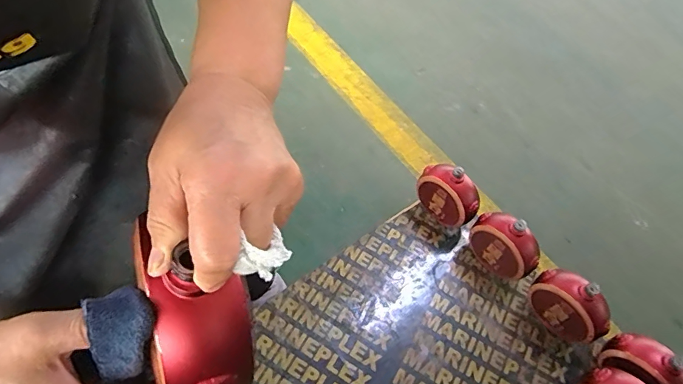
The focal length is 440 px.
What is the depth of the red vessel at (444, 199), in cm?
93.7
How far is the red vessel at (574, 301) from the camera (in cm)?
82.7
